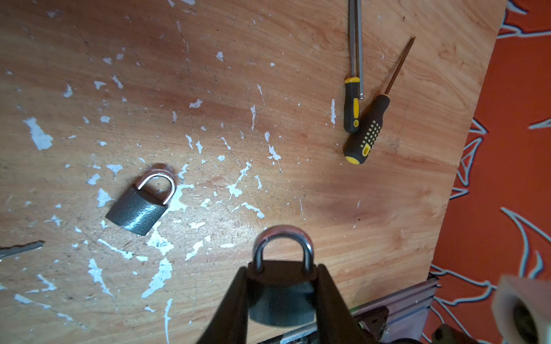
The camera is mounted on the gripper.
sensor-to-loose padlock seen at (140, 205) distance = 15.4 centimetres
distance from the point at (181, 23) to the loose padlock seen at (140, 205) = 13.9 centimetres
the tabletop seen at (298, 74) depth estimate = 20.8 centimetres
